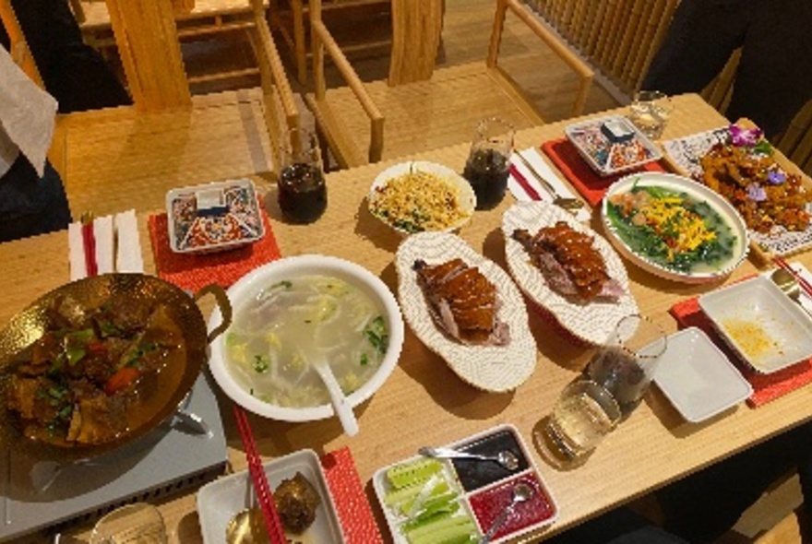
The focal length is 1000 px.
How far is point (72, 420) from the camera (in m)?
1.138
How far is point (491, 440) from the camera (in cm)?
127.1
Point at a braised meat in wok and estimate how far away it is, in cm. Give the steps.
Position in the image: (93, 371)
Edge pixels: (21, 424), (167, 313)
Size in pixels = sqrt((167 - 21)^2 + (424 - 313)^2) = 183 px
True size: about 21.7 cm
Distance from the camera = focal length * true size / size in pixels = 1000 * 21.7 / 183 = 118.6 cm
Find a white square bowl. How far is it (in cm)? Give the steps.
Position in the image: (698, 376)
Edge pixels: (668, 337), (728, 408)
Size in pixels = sqrt((728 - 668)^2 + (408 - 337)^2) = 93 px
True size: about 12.7 cm
Distance from the camera = focal length * true size / size in pixels = 1000 * 12.7 / 93 = 136.6 cm
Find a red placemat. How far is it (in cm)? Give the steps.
Position in the image: (208, 263)
Edge pixels: (155, 258), (279, 257)
Size in pixels = sqrt((279 - 155)^2 + (258 - 257)^2) = 124 px
True size: about 17.8 cm
Distance from the camera = focal length * true size / size in pixels = 1000 * 17.8 / 124 = 143.5 cm
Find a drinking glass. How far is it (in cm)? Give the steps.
Position in the image: (628, 360)
Edge pixels: (614, 397), (646, 317)
Size in pixels = sqrt((646 - 614)^2 + (397 - 317)^2) = 86 px
True size: about 11.4 cm
Distance from the camera = focal length * true size / size in pixels = 1000 * 11.4 / 86 = 132.6 cm
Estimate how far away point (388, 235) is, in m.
1.509
